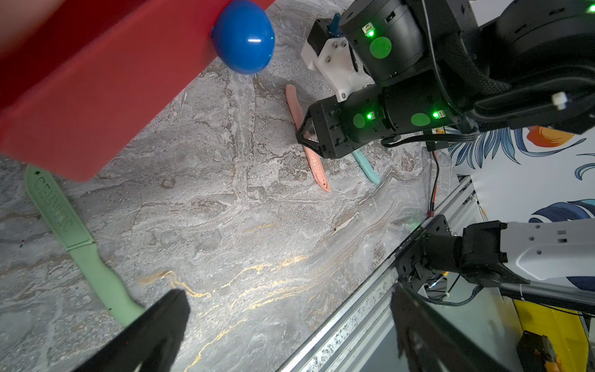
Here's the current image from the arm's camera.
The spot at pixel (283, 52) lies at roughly 34.6 cm from the camera.
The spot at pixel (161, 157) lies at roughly 24.0 cm from the camera.
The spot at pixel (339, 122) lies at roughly 25.9 cm from the camera.
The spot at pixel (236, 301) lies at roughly 26.5 cm from the camera.
